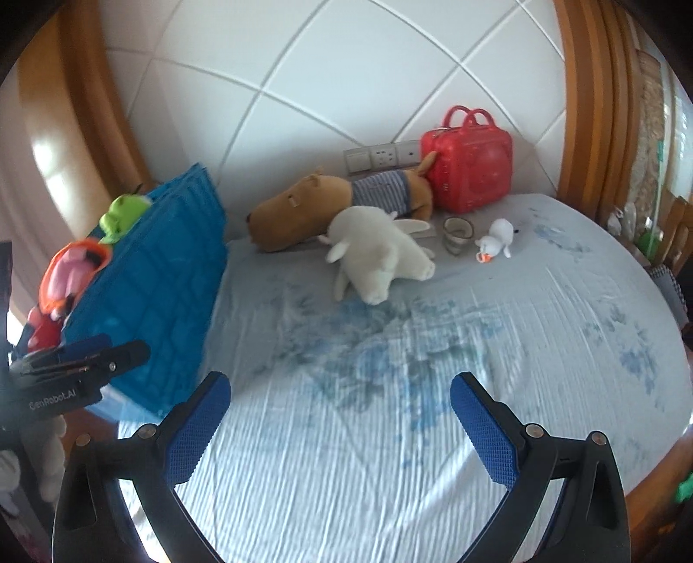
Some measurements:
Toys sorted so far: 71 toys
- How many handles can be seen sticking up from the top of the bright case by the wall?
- There are two handles.
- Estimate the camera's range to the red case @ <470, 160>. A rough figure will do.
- From the viewpoint of this photo, the red case @ <470, 160> is 55 centimeters away.
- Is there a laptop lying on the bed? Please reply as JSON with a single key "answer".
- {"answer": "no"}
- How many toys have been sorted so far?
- 71 toys
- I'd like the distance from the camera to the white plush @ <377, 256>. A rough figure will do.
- From the viewpoint of this photo, the white plush @ <377, 256> is 50 centimeters away.
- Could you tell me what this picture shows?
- A robot's gripper reaches over a pale blue floral sheet where plush toys, a red case and a roll of tape sit near a white wall, with a blue bin of toys on the left.
